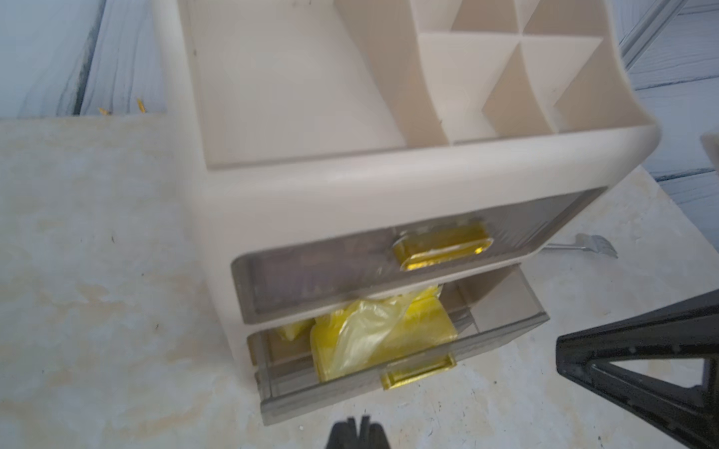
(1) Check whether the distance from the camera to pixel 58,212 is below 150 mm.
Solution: No
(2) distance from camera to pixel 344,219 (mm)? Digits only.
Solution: 119
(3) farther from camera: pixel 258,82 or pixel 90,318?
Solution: pixel 90,318
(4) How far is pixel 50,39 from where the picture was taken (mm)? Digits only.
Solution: 360
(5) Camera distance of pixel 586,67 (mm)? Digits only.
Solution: 171
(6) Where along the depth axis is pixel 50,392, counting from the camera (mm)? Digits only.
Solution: 253
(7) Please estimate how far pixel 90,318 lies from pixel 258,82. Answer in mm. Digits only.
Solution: 278
